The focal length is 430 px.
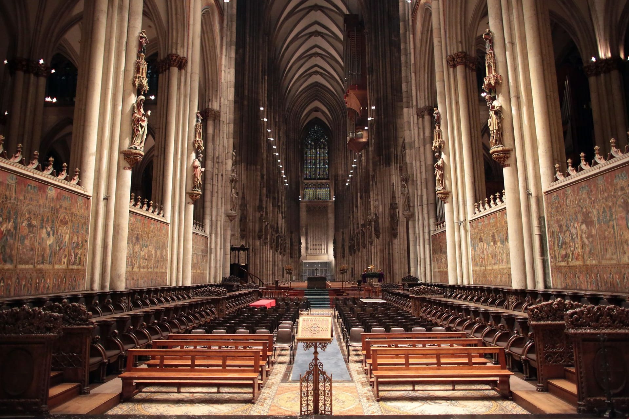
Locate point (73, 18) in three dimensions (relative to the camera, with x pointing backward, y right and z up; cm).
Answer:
(-1933, -1073, 854)

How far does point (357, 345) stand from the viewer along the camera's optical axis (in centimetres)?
862

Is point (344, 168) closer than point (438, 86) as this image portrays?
No

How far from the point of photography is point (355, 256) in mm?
49062

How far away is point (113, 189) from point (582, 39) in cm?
1995

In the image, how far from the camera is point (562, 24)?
2016 centimetres

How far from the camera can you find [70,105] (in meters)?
24.1

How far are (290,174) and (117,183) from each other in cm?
5093

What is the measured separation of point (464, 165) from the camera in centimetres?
1731

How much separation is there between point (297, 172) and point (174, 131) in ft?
170

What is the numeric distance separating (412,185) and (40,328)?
22428 mm

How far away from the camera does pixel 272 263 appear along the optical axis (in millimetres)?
42438

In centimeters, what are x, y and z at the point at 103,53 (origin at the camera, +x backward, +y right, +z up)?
(-1143, -558, 412)

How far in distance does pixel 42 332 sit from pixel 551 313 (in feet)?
19.8

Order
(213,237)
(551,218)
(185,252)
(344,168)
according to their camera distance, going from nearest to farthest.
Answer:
(551,218), (185,252), (213,237), (344,168)

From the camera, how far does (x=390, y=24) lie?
105 ft

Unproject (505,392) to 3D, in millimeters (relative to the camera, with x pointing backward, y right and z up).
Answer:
(-5574, 2455, -2362)

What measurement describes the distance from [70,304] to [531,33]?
476 inches

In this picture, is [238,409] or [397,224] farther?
[397,224]

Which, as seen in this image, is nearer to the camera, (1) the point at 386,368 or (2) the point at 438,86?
(1) the point at 386,368

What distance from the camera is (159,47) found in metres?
18.3

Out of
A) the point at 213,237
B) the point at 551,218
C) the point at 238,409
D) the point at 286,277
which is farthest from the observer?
the point at 286,277

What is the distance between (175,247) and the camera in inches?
660
